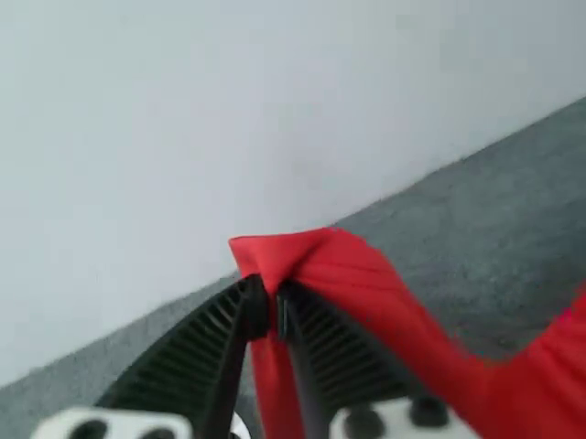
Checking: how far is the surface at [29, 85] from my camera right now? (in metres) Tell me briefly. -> Roughly 0.390 metres from the viewpoint.
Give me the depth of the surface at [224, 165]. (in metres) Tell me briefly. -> Maybe 0.498 metres.
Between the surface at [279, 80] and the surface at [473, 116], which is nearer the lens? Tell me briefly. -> The surface at [279, 80] is in front.
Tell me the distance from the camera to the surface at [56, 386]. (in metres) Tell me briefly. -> Roughly 0.525 metres from the viewpoint.
